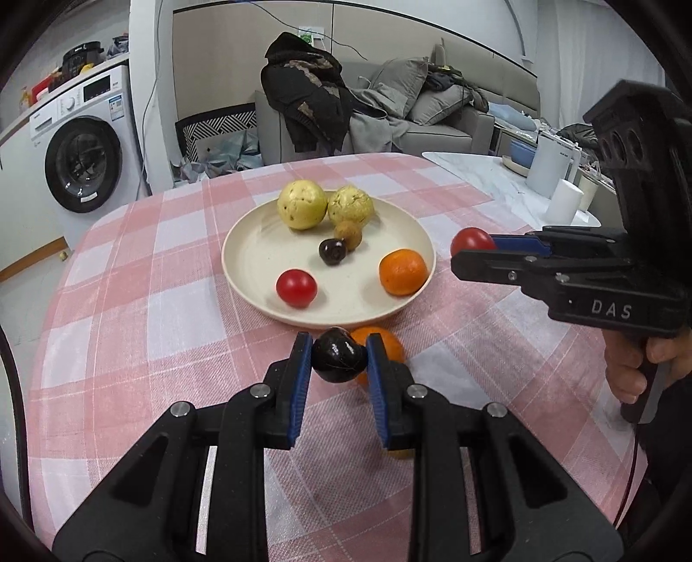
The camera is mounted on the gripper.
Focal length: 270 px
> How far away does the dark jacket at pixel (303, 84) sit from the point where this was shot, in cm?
84.2 centimetres
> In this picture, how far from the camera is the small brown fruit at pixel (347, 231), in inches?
9.8 inches
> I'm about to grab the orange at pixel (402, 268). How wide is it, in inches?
1.5 inches
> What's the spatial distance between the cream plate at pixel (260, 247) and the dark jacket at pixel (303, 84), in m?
0.907 metres
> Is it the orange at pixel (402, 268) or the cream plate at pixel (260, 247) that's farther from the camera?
the cream plate
